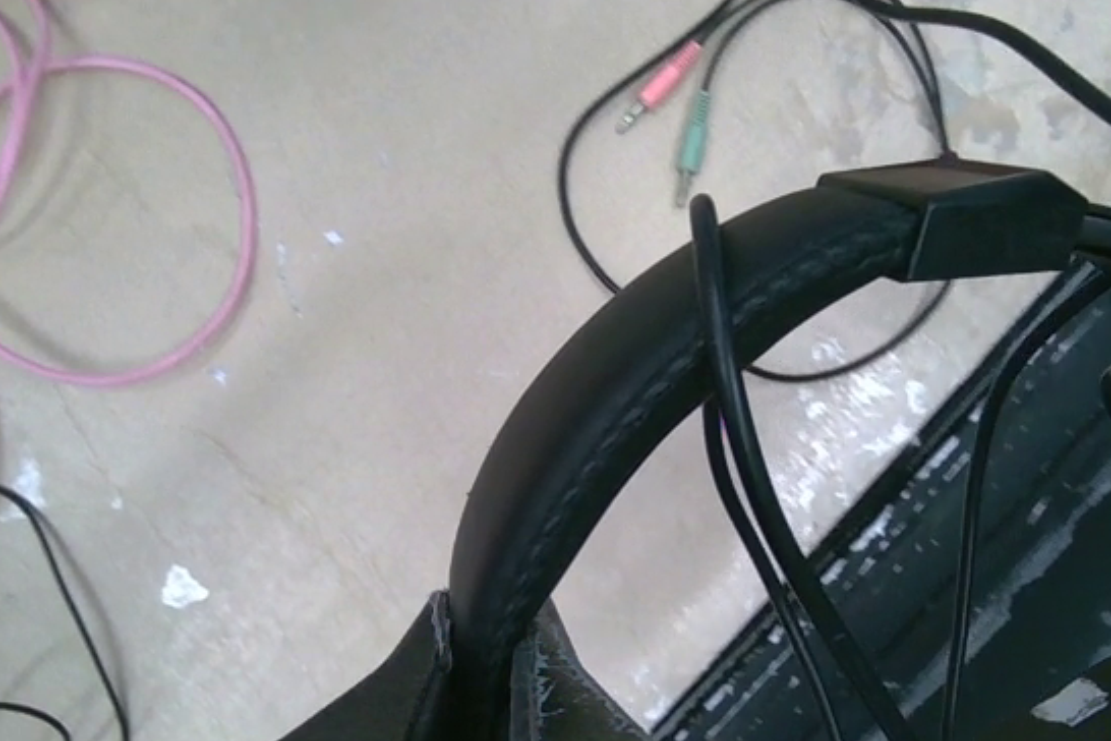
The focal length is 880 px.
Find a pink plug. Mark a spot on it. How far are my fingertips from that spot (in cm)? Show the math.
Where the fingertips would meet: at (502, 614), depth ≈ 14.8 cm
Pink plug: at (676, 70), depth ≈ 35.8 cm
Forward = object depth - fingertip depth = 35.8 - 14.8 = 21.0 cm
Right of the fingertips ≈ 6.0 cm
Down from the fingertips ≈ -18.7 cm
Straight-line distance = sqrt(forward^2 + right^2 + down^2) = sqrt(21.0^2 + 6.0^2 + (-18.7)^2) = 28.8 cm
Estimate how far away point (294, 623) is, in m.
0.350
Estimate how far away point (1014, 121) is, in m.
0.376
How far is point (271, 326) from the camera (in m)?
0.348
